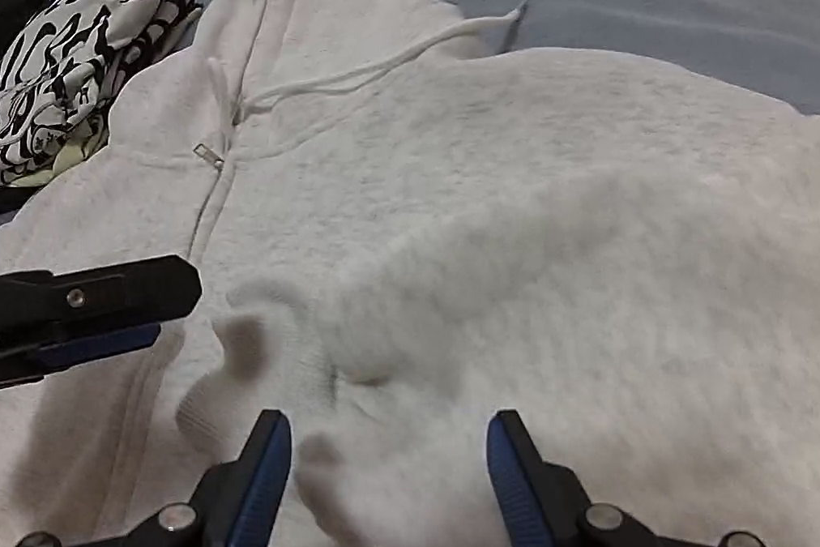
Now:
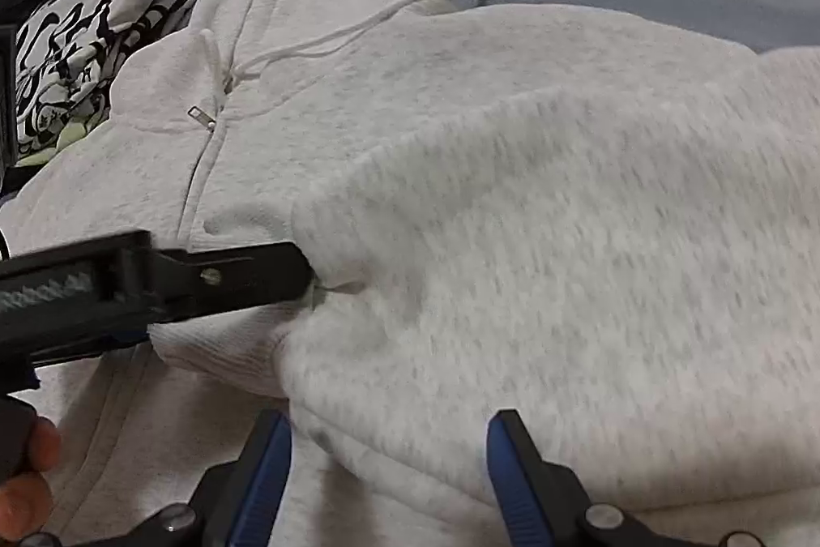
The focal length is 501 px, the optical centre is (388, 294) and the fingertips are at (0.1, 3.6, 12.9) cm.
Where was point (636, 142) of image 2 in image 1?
[697, 234]
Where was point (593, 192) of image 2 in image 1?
[647, 286]
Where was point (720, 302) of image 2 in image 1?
[770, 413]
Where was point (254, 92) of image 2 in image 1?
[265, 130]
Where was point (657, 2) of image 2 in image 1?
[697, 44]
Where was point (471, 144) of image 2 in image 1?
[520, 229]
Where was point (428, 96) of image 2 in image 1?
[461, 153]
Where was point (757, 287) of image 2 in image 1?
[806, 397]
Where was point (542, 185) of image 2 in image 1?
[593, 276]
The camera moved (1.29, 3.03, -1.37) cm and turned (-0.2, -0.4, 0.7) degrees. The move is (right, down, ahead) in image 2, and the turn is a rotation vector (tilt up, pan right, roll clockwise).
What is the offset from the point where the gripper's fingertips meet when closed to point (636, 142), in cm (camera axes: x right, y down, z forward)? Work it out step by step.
Same point in image 1: (697, 234)
Lens distortion: too large to triangulate
Depth ≈ 14.3 cm
Right of the camera ≈ 8.0 cm
Down from the camera ≈ -5.0 cm
From the fingertips = (right, down, depth) - fingertips = (8.0, -5.0, 14.3) - (0.1, 3.6, 12.9) = (7.9, -8.6, 1.4) cm
Between the fingers? no
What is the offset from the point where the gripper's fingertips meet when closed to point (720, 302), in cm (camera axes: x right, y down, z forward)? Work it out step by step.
Same point in image 1: (770, 413)
Lens distortion: too large to triangulate
Depth ≈ 12.0 cm
Right of the camera ≈ 9.5 cm
Down from the camera ≈ 0.2 cm
From the fingertips = (right, down, depth) - fingertips = (9.5, 0.2, 12.0) - (0.1, 3.6, 12.9) = (9.4, -3.4, -0.9) cm
Between the fingers? no
